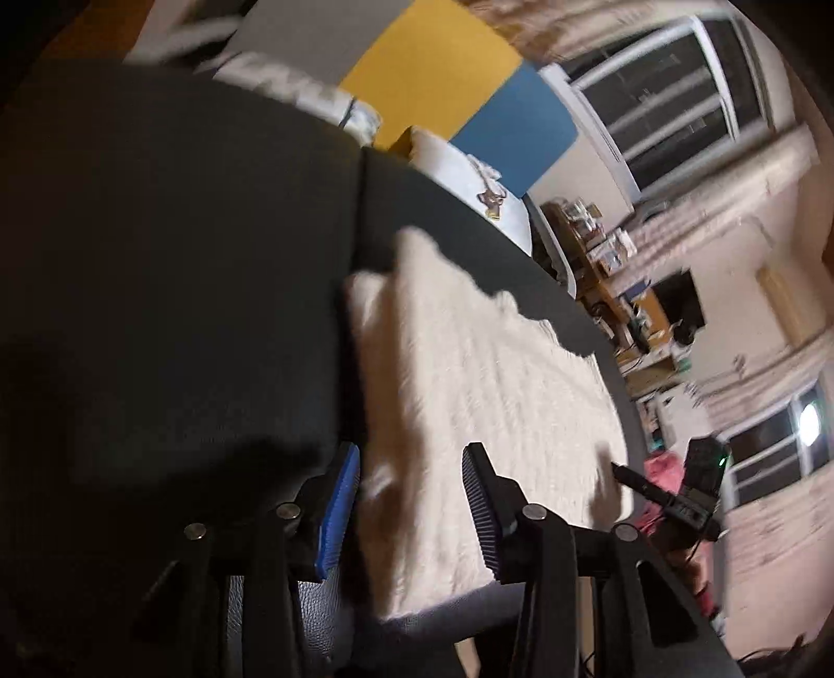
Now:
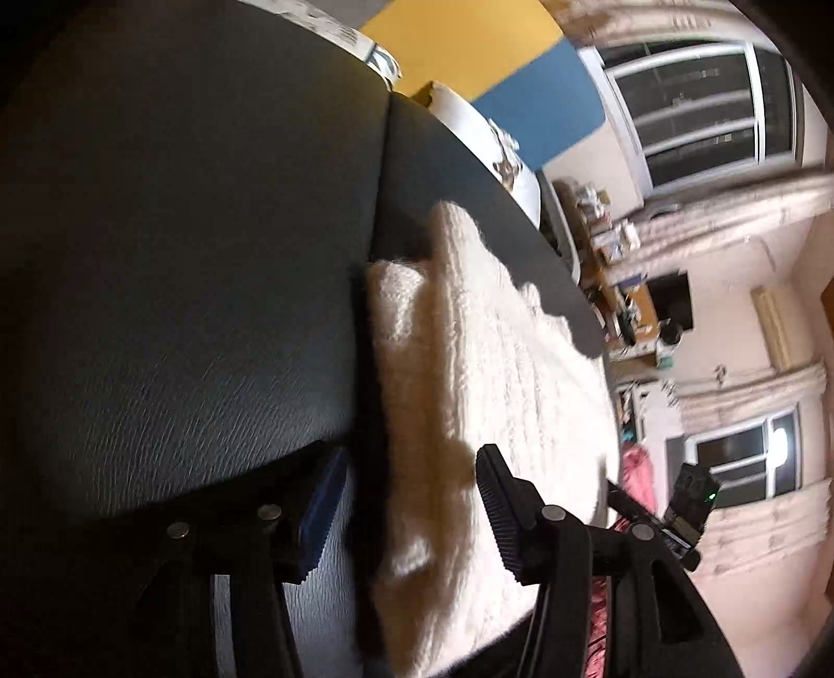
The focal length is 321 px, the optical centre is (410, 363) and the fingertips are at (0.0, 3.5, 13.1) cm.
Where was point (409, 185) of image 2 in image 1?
[385, 224]
